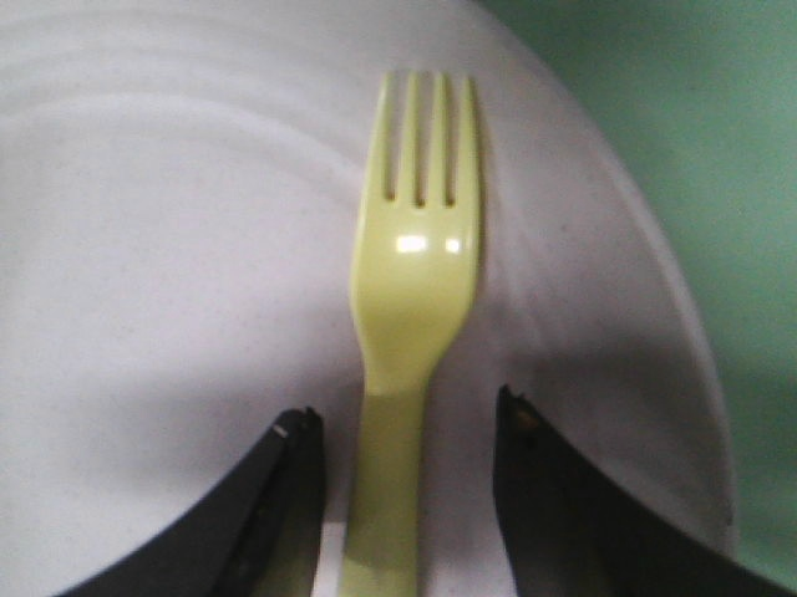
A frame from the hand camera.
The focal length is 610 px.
How far do I shift left or right to line up with the plate at (183, 148)?
[a] left 5 cm
[b] right 5 cm
-> [a] left 5 cm
How far is it, along the gripper's heading, from the fingertips to the plate at (183, 148)?
[a] 18 cm
[b] 10 cm
[c] 6 cm
[d] 3 cm
-> [d] 3 cm
To line the hand up with the fork, how far left or right, and how far up or down?
[a] right 0 cm; down 4 cm
[b] right 0 cm; up 4 cm
-> [b] right 0 cm; up 4 cm
